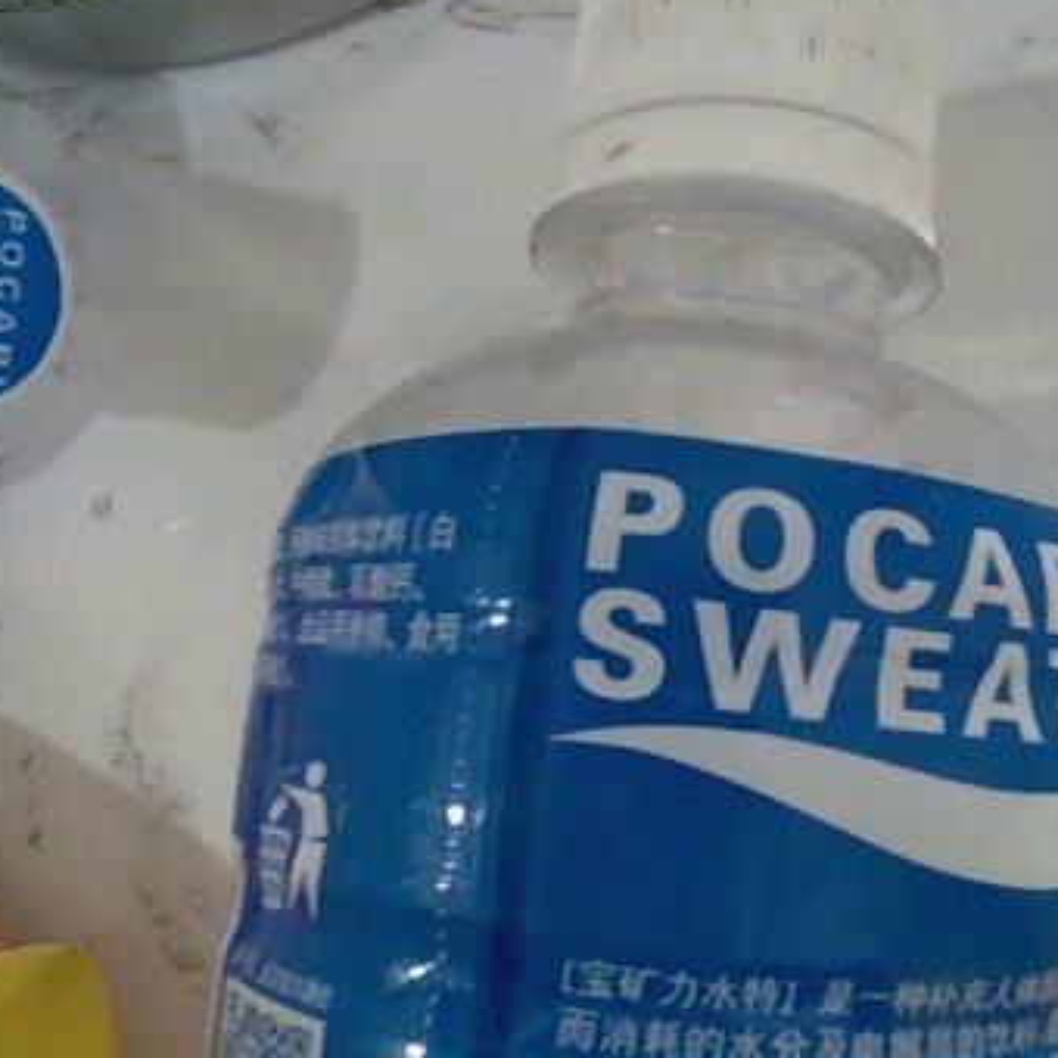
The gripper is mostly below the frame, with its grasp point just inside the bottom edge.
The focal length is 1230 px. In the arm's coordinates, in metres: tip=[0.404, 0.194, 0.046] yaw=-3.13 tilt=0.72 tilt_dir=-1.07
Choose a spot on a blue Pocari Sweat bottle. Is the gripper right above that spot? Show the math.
Blue Pocari Sweat bottle: at (689, 785)
Where the gripper would land: (632, 1018)
Error right in the image ≈ 0.016 m
Error up in the image ≈ 0.018 m
Image right, in the arm's axes = (cos(yaw), sin(yaw)) = (cos(-3.13), sin(-3.13)) = (-1.000, -0.012)
Image up, in the arm's axes = (-sin(yaw), cos(yaw)) = (0.012, -1.000)
Move = error right × image right + error up × image up = 0.016 × (-1.000, -0.012) + 0.018 × (0.012, -1.000) = (-0.016, -0.018) m
New position = tip + move = (0.404, 0.194) + (-0.016, -0.018) = (0.388, 0.176) m
Distance to move = √((-0.016)² + (-0.018)²) = 0.024 m
Lined up (within 0.02 m)? 0.024 ≥ 0.02, so no
